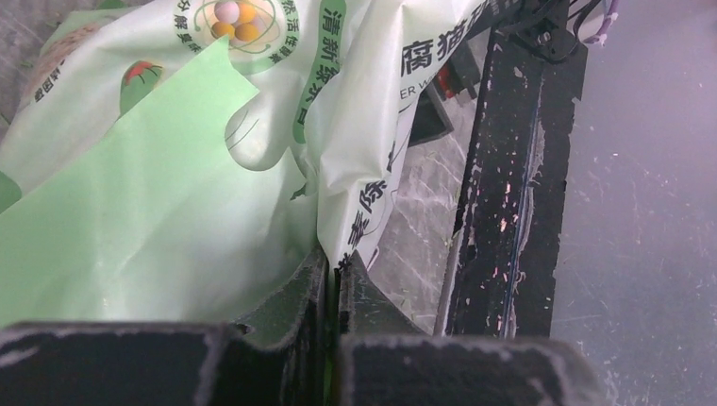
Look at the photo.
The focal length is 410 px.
* **which nearer the point at (680, 123) or the point at (296, 237):** point at (296, 237)
* **which nearer the point at (418, 84) or the point at (694, 308):** point at (418, 84)
* **which nearer the point at (398, 219) or the point at (708, 288):** point at (398, 219)
* **the point at (705, 226) distance from viewpoint (centimetres):** 52
* **straight-line distance the point at (418, 84) to the point at (680, 123) (centimetres):** 56
* **straight-line distance the point at (705, 226) to the point at (398, 219) (centimetres):** 47
